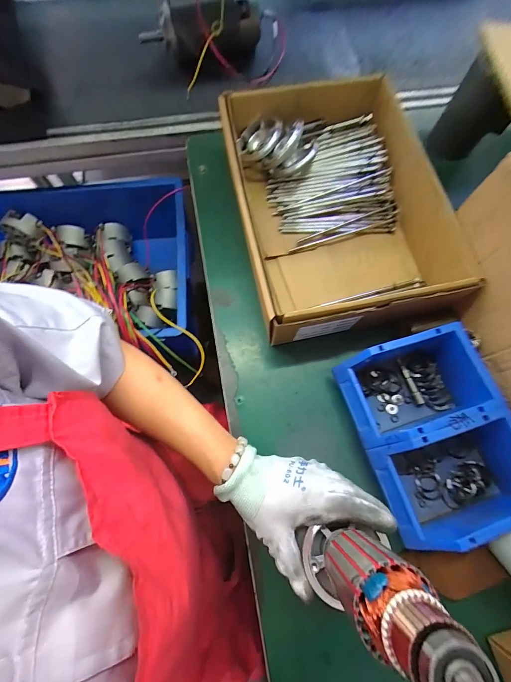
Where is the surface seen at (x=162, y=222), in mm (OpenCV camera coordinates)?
(-221, -282, 740)

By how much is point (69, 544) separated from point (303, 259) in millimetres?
421

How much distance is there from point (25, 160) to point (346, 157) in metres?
0.598

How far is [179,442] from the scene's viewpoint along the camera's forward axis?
0.316 m

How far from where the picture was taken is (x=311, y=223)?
0.486 metres

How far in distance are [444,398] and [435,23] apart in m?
0.852

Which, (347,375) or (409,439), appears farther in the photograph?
(347,375)

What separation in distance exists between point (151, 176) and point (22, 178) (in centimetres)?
25.3

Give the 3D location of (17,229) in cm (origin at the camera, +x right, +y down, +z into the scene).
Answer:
(-50.7, -23.8, 66.1)

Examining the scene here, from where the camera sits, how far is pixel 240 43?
63.9 centimetres

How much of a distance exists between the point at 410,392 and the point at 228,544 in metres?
0.311

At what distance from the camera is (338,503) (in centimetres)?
28.6

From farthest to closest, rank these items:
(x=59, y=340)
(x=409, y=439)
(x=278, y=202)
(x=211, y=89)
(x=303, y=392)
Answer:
1. (x=211, y=89)
2. (x=278, y=202)
3. (x=303, y=392)
4. (x=409, y=439)
5. (x=59, y=340)

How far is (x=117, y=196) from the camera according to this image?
2.218 ft

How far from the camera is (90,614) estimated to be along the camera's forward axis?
183mm

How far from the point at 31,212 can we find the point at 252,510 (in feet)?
2.543

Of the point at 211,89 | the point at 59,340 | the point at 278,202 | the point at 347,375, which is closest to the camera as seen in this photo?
the point at 59,340

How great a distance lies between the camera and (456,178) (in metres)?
0.583

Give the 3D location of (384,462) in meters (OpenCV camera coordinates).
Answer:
(0.147, 0.139, 0.355)

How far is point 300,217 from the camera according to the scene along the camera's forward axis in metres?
0.487

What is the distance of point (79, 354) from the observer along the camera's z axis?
27.4cm

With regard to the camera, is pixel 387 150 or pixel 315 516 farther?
pixel 387 150

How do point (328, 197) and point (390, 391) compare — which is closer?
point (390, 391)
